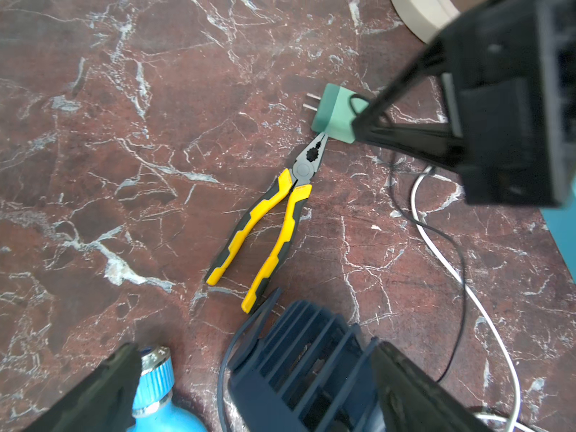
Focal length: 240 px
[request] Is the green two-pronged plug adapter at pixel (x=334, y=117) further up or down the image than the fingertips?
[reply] up
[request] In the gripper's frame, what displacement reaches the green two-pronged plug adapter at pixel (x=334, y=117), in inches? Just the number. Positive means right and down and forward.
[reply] [3.0, -2.4, 7.3]
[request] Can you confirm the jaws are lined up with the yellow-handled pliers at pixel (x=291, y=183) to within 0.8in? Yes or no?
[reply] no
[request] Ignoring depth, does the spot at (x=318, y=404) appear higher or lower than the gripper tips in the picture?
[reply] lower
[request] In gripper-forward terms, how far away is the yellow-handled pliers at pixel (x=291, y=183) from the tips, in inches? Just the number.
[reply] 6.1
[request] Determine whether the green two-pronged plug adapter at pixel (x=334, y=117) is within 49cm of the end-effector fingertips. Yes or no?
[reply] yes
